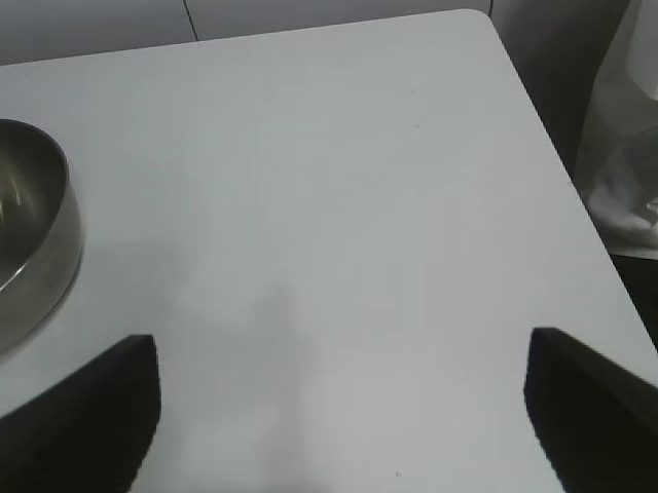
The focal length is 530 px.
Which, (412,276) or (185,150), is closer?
(412,276)

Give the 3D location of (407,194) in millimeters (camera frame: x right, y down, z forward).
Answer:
(65, -35, 458)

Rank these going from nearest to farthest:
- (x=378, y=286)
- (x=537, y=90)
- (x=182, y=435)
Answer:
(x=182, y=435) → (x=378, y=286) → (x=537, y=90)

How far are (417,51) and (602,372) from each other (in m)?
0.56

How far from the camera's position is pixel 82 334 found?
0.38 meters

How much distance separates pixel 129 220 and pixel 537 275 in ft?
1.09

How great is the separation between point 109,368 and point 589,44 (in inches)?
31.12

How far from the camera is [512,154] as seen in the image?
48.5cm

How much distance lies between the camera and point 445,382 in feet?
1.13

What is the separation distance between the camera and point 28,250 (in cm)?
43.1

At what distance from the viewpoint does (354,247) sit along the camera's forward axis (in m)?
0.42

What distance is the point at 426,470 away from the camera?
311 mm

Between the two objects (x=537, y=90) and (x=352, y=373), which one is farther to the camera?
(x=537, y=90)

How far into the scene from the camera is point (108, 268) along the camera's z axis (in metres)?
0.42

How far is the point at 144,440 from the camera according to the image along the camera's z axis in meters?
0.11

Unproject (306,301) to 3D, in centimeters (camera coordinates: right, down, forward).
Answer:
(-1.9, 4.9, 39.1)

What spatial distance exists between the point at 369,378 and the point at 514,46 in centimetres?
55.9

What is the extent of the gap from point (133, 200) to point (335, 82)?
0.25m

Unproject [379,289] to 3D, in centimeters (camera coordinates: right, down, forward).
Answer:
(3.6, 4.1, 39.5)

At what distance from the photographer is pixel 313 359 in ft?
1.18

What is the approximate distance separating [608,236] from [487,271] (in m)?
0.26

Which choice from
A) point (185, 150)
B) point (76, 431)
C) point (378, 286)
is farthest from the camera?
point (185, 150)

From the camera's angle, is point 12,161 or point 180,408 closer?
point 180,408
